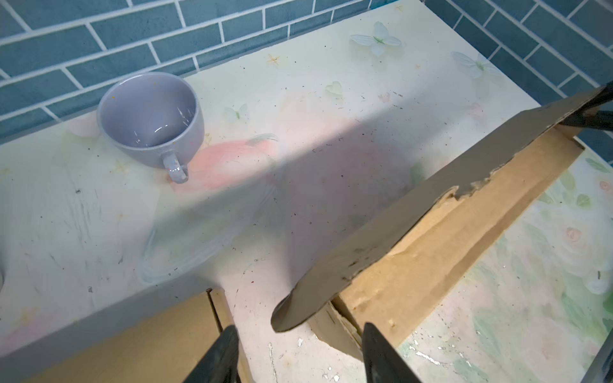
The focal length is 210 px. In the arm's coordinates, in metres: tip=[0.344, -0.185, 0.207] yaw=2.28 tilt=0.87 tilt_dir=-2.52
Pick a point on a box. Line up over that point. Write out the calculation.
Box: at (156, 351)
Spot straight below the gripper: (279, 316)
Gap right in the picture ≈ -0.120 m
Gap up in the picture ≈ -0.026 m
Picture right, in the arm's axes = (cos(yaw), sin(yaw)) = (cos(2.28), sin(2.28)) = (-0.651, 0.759)
Picture up, in the arm's axes = (-sin(yaw), cos(yaw)) = (-0.759, -0.651)
Move = gap right × picture right + gap up × picture up = -0.120 × (-0.651, 0.759) + (-0.026) × (-0.759, -0.651) = (0.098, -0.074) m
Target = tip + move = (0.344, -0.185) + (0.098, -0.074) = (0.442, -0.259) m
Distance to move = √(0.098² + (-0.074)²) = 0.123 m
Already lined up (within 0.02 m)? 0.123 ≥ 0.02, so no
